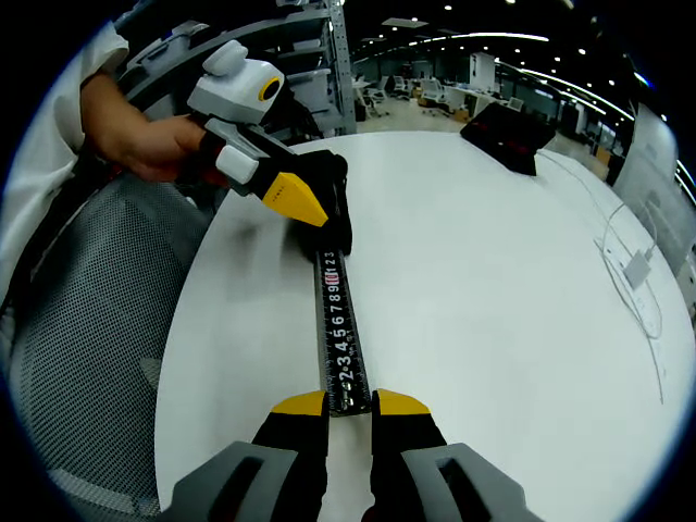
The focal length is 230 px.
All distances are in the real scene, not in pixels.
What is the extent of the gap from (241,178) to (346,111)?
31.29 inches

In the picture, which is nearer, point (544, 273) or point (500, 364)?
point (500, 364)

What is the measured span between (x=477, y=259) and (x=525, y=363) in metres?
0.11

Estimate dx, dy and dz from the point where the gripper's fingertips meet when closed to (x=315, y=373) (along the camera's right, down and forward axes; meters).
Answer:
(-0.027, 0.004, 0.019)

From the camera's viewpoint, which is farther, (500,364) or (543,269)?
(543,269)

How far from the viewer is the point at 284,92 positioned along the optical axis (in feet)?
2.25

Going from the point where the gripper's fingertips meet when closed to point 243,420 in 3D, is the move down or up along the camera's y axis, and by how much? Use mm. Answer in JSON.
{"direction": "down", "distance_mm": 37}

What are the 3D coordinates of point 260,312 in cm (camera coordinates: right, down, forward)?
(-7.5, 3.1, 18.0)

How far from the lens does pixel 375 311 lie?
0.568 ft

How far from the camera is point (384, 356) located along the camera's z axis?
150 millimetres

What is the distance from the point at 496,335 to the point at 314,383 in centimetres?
13.9

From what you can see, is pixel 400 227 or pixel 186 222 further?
pixel 186 222

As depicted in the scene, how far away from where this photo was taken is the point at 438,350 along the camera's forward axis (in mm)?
148

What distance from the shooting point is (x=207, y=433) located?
11.3cm

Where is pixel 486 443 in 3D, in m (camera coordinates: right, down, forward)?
(0.088, 0.108, 0.100)

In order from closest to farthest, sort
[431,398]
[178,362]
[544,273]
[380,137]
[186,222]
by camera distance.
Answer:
[431,398] < [178,362] < [544,273] < [186,222] < [380,137]

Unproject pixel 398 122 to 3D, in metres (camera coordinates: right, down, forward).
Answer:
(0.658, -2.106, 2.602)

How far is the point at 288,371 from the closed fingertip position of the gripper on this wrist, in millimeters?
52

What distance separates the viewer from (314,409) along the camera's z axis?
0.265 ft

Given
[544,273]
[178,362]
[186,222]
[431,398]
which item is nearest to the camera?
[431,398]

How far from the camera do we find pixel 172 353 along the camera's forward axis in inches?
6.08

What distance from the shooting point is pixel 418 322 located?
16.4 centimetres

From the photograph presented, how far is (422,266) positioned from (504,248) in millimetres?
102

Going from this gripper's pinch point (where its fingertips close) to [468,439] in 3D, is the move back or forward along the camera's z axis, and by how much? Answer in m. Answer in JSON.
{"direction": "back", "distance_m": 0.021}

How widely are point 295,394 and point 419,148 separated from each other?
0.45 metres

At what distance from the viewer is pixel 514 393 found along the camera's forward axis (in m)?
0.12

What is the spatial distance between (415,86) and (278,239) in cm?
485.2
